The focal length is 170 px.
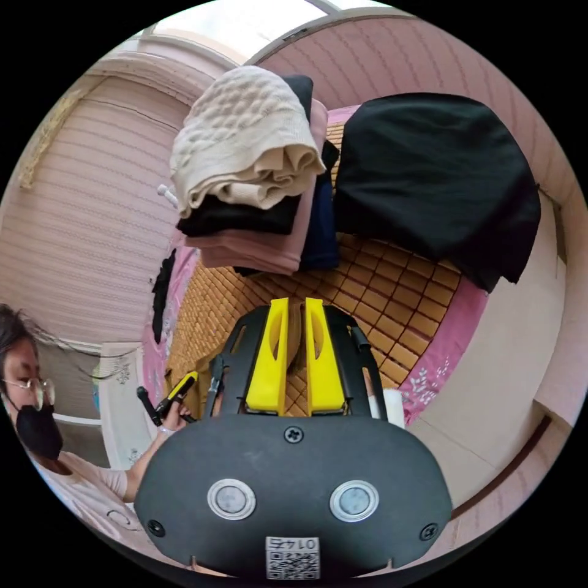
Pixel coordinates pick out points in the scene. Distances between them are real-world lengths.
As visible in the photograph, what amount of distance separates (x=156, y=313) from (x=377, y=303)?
4.132ft

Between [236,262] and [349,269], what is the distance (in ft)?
0.650

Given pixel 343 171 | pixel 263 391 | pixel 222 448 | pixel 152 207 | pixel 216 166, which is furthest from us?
pixel 152 207

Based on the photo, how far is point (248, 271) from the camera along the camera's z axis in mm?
378

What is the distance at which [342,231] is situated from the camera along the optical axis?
0.285 m

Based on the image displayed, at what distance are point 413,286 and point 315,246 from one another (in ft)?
0.542

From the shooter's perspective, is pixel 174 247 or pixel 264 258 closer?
pixel 264 258

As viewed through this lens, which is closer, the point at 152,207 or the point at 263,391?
the point at 263,391

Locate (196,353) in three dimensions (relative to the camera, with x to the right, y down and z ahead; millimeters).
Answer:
(-352, 188, 537)

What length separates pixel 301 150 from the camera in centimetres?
14.1

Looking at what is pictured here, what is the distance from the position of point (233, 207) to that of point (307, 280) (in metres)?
0.188

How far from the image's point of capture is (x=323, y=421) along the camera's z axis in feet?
0.157

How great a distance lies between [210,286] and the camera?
54.9 cm

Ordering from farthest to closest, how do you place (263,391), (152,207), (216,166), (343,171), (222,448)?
(152,207), (343,171), (216,166), (263,391), (222,448)

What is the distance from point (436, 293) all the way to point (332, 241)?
0.180m

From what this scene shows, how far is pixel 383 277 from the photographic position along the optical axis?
0.249 metres

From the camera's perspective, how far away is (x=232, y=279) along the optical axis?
473 millimetres

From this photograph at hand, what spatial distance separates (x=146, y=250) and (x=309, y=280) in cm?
165.6

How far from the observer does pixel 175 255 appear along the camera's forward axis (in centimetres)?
98.4

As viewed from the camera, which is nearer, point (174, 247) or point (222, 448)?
point (222, 448)

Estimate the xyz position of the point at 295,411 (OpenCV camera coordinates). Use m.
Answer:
(0.000, 0.211, 0.289)

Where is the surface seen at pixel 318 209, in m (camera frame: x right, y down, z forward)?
(0.037, -0.146, 0.252)

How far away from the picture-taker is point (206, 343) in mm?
504
